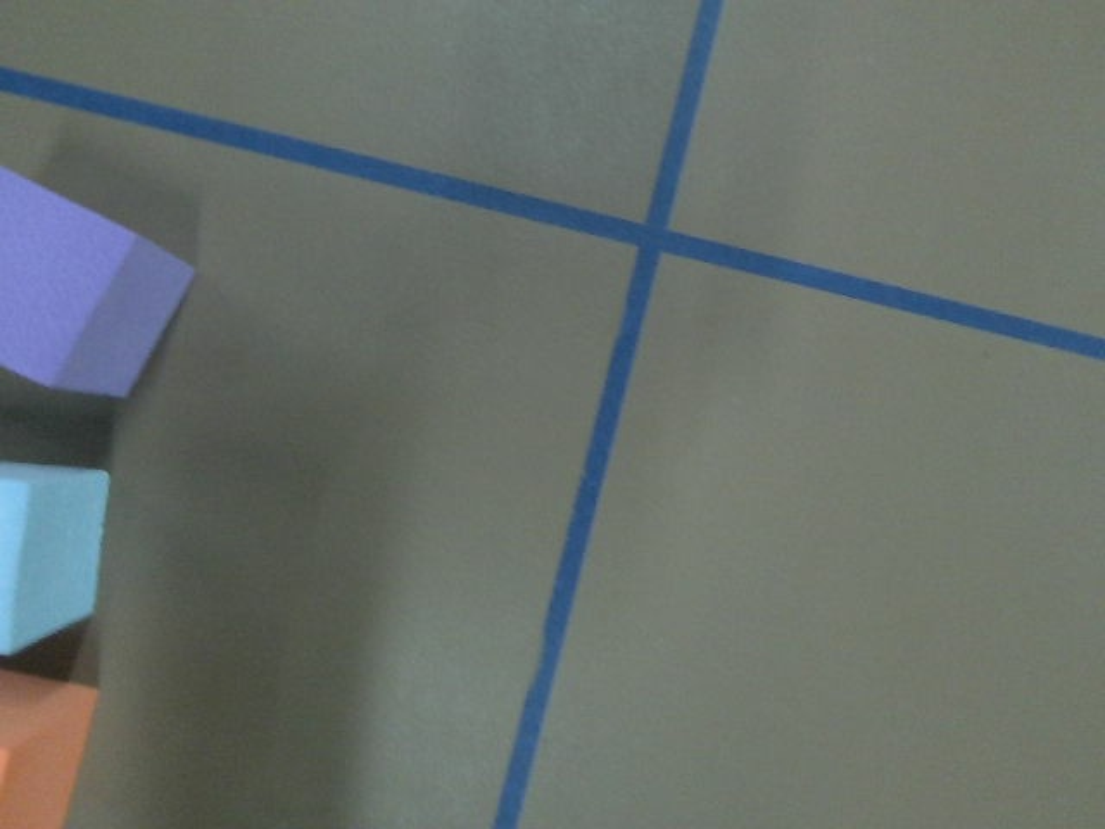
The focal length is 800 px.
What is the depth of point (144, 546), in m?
0.325
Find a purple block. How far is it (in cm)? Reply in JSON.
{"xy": [90, 292], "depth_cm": 26.8}
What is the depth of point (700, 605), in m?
0.349
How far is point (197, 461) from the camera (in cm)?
32.8
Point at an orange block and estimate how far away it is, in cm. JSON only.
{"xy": [44, 712], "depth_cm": 30.1}
